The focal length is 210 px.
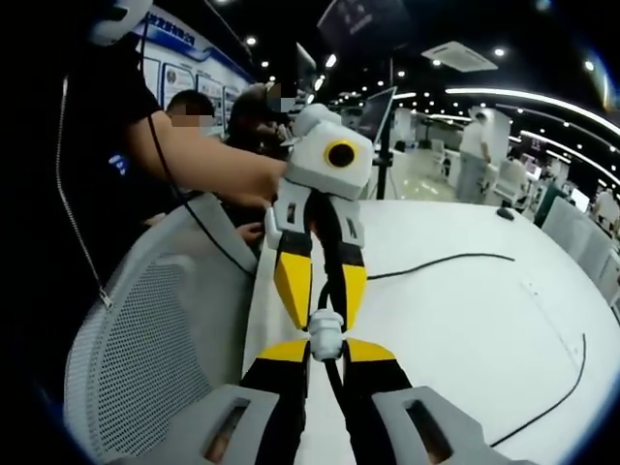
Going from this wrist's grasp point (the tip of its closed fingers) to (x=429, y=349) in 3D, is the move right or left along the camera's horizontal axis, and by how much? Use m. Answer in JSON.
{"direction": "right", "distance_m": 0.151}

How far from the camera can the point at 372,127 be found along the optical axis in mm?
619

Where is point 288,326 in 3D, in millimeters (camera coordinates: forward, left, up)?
(268, 41, -122)

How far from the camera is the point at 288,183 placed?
19.3 centimetres

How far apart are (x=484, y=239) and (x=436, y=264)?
0.28 metres

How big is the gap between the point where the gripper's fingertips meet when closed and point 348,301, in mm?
27

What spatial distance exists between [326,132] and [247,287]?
288mm

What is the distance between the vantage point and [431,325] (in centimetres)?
25.8

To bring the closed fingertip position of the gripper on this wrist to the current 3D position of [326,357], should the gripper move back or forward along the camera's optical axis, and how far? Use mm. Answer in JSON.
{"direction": "back", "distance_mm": 25}

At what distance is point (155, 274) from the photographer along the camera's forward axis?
18.0cm

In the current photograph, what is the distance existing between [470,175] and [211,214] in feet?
12.95

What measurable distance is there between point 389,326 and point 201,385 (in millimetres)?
261

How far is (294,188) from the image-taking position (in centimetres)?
19.1

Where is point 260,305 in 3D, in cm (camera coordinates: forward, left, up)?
(29.9, 8.9, -10.2)

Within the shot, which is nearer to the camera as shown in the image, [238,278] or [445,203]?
[238,278]

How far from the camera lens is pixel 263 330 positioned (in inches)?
10.23

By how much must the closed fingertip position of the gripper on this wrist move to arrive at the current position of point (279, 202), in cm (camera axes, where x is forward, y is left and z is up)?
(4.7, 3.7, 9.4)

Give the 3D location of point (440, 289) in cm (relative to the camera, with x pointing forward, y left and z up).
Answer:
(32.3, -22.6, -9.0)

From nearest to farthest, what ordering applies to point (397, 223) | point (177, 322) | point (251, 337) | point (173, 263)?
point (177, 322), point (173, 263), point (251, 337), point (397, 223)

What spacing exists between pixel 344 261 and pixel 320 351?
0.235ft

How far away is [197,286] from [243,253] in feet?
0.48

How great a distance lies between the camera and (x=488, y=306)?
0.27 meters

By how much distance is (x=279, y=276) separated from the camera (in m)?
0.14

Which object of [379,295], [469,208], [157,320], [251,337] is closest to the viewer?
[157,320]

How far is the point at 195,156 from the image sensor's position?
0.24m

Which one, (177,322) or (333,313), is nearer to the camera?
(333,313)

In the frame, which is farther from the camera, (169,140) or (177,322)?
(169,140)
